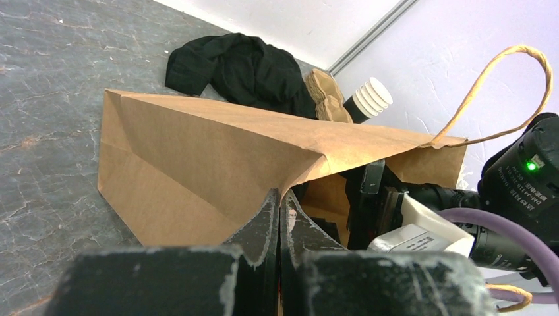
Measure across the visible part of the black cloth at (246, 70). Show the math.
Physical span ≈ 27.8 cm
Endpoints: (170, 55), (302, 81)
Span in pixels = √((302 - 170)² + (81 - 55)²) = 135 px
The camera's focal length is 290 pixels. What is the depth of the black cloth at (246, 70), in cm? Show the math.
Depth = focal length × physical span / span in pixels = 290 × 27.8 / 135 = 59.7 cm
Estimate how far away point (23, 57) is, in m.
0.358
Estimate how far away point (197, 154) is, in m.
0.191
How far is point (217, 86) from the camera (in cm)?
55.4
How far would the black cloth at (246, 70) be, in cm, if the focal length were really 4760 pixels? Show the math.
Depth = focal length × physical span / span in pixels = 4760 × 27.8 / 135 = 980.2 cm
